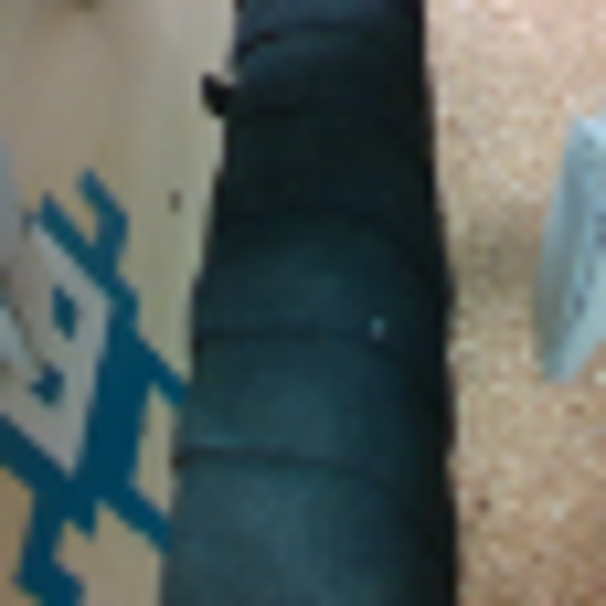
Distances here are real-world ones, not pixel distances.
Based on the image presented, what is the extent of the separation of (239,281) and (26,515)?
71mm

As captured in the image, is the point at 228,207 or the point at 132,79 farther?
the point at 132,79

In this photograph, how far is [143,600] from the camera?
19.3cm

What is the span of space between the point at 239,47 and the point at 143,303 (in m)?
0.080

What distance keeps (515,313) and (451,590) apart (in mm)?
200

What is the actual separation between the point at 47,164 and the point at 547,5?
8.64 inches

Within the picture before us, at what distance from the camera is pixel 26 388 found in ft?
0.592

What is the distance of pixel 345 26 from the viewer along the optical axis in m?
0.145

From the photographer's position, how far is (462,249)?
0.322 metres

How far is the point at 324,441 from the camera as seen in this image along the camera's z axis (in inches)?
4.17

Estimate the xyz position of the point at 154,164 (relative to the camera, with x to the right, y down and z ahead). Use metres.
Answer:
(-0.032, -0.030, 0.239)

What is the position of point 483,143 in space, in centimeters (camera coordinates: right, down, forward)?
(5.5, -4.9, 34.3)

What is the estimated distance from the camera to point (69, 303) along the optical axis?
198mm

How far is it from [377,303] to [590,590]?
0.506 ft

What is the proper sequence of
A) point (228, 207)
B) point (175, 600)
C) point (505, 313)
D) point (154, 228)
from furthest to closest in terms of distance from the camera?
point (505, 313) → point (154, 228) → point (228, 207) → point (175, 600)

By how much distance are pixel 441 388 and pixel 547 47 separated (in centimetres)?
25.9

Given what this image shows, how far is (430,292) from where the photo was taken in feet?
0.412

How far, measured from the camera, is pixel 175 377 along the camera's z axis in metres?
0.223

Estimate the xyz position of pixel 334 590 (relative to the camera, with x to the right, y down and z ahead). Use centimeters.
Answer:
(0.3, 2.5, 9.7)

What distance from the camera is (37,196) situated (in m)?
0.198

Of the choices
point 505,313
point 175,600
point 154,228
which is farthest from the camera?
point 505,313

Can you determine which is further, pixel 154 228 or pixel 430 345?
pixel 154 228
